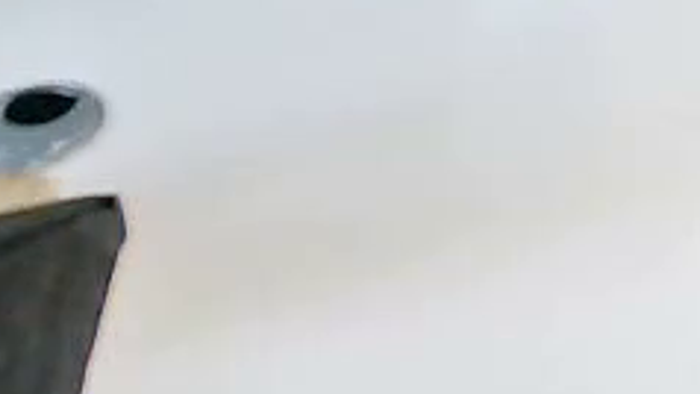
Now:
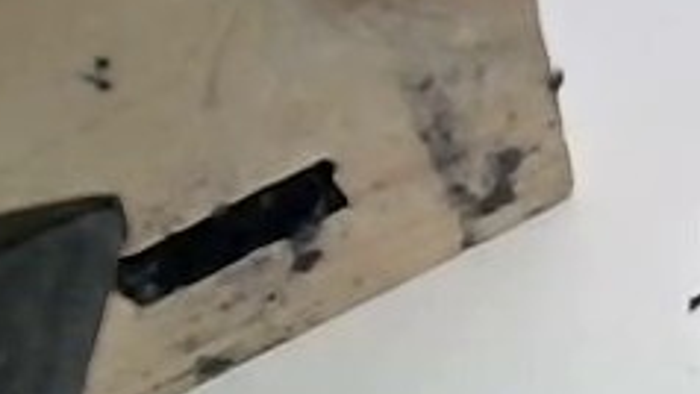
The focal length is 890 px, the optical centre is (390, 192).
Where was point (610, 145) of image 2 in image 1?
out of view
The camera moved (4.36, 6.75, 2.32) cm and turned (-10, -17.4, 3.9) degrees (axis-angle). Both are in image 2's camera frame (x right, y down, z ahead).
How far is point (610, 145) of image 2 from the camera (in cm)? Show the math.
Match in image 1: out of view, so can't triangulate
Estimated depth ≈ 16.2 cm
